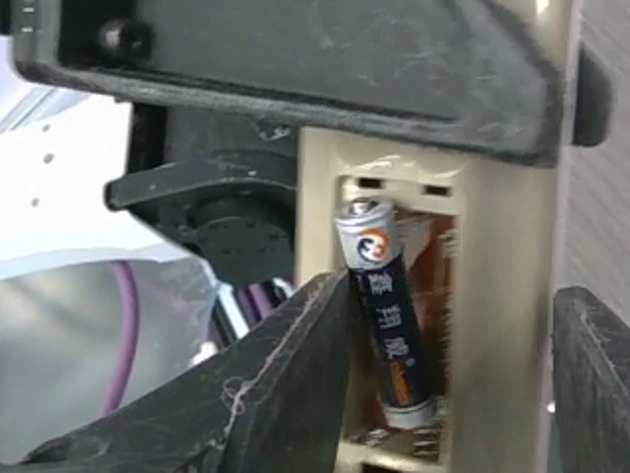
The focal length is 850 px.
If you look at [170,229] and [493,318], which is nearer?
[493,318]

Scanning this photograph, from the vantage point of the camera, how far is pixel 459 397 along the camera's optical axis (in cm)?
14.6

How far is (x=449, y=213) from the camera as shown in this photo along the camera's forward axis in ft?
0.47

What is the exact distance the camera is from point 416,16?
4.98 inches

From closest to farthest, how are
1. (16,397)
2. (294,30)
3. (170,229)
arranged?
(294,30)
(170,229)
(16,397)

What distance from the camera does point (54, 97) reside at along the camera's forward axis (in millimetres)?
655

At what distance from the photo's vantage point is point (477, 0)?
4.80 inches

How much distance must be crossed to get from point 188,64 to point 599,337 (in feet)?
0.27

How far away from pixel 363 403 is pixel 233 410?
69 mm

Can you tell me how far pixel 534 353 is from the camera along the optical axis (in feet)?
0.47

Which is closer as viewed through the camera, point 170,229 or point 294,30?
point 294,30

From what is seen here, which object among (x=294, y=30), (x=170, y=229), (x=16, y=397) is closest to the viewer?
(x=294, y=30)

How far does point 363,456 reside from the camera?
15.6 cm

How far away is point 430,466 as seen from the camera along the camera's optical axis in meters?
0.15

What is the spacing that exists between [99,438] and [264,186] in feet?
0.77

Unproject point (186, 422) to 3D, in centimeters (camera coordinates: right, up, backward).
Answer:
(-1.2, -1.8, -8.8)

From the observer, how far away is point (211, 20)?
0.471ft

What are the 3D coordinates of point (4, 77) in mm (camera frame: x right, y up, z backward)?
(-217, 114, -651)

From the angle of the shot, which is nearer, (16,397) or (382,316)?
(382,316)

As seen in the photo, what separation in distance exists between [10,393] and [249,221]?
313mm

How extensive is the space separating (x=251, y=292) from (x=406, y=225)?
333mm

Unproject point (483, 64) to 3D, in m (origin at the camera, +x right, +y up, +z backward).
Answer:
(0.025, 0.025, -0.123)

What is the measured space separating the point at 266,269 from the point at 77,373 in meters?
0.23
